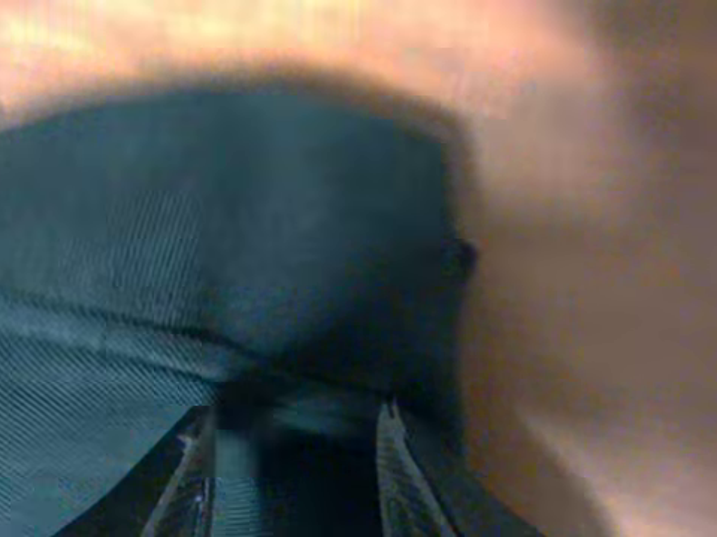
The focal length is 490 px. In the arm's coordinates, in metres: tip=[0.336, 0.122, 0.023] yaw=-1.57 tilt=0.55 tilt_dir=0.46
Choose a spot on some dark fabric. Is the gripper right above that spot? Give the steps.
Dark fabric: at (179, 251)
Spot straight below the gripper: (320, 413)
Error right in the image ≈ -0.039 m
Error up in the image ≈ 0.041 m
Image right, in the arm's axes = (cos(yaw), sin(yaw)) = (cos(-1.57), sin(-1.57)) = (0.001, -1.000)
Image up, in the arm's axes = (-sin(yaw), cos(yaw)) = (1.000, 0.001)
Move = error right * image right + error up * image up = -0.039 * (0.001, -1.000) + 0.041 * (1.000, 0.001) = (0.041, 0.039) m
New position = tip + move = (0.336, 0.122) + (0.041, 0.039) = (0.377, 0.161) m
Length of the move = sqrt(0.041^2 + 0.039^2) = 0.057 m
Lined up (within 0.02 m)? 0.057 >= 0.02, so no
